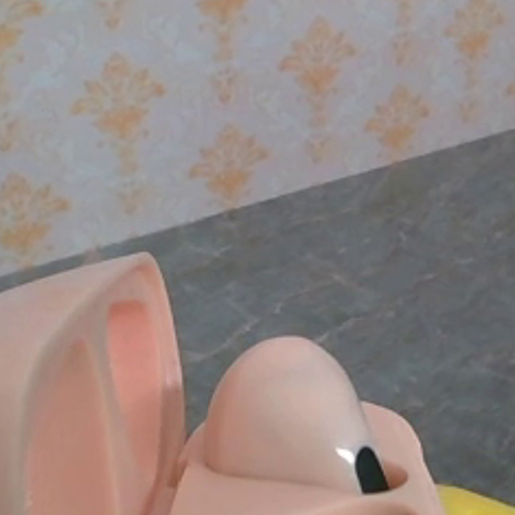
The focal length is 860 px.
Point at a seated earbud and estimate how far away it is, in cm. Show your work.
Position in the image: (285, 421)
Endpoints: (212, 400), (364, 420)
Size in pixels = sqrt((364 - 212)^2 + (420 - 400)^2) = 153 px
Physical size ≈ 1.3 cm
Depth = focal length * physical size / size in pixels = 860 * 1.3 / 153 = 7.3 cm
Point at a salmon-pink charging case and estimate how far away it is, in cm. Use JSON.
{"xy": [73, 502], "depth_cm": 6.6}
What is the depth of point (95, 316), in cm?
6.9
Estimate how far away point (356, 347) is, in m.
0.475
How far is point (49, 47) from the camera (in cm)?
48.5
